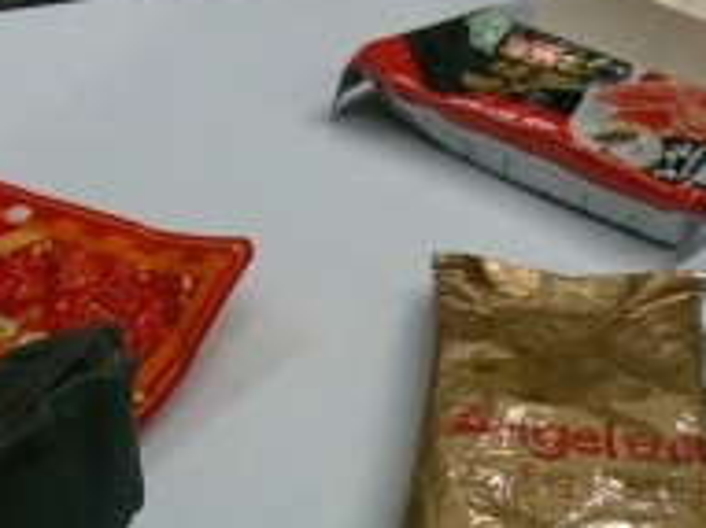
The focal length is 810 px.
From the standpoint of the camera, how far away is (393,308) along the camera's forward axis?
0.908 ft

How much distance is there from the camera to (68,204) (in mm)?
286

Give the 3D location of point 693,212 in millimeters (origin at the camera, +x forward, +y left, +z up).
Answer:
(296, -130, 20)

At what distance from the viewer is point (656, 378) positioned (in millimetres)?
213

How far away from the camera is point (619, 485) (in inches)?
7.14

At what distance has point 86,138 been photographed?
361 mm

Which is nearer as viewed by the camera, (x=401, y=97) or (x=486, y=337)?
(x=486, y=337)

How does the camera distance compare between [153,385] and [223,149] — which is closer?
[153,385]

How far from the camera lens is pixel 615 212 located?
32.4 centimetres

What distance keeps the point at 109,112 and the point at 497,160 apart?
175mm

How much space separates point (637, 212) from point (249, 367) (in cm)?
16.9

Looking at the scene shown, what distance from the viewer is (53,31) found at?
0.457 meters

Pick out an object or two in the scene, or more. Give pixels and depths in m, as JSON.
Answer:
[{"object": "gold packet", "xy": [571, 511], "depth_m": 0.176}]

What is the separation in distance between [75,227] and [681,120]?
9.56 inches

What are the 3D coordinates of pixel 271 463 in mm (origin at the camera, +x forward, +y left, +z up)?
(216, 21, -54)

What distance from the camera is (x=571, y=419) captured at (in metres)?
0.200

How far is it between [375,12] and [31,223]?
12.56 inches
